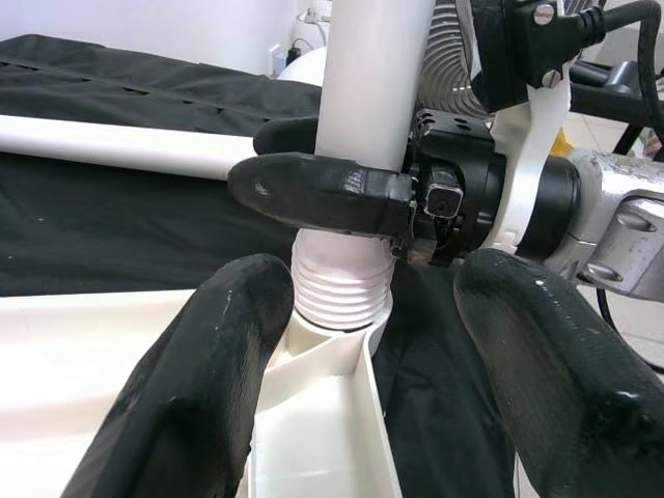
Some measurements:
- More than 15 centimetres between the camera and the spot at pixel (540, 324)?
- No
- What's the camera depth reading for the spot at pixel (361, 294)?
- About 18.7 centimetres
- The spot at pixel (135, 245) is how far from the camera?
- About 24.8 centimetres
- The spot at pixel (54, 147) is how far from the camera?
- About 27.8 centimetres
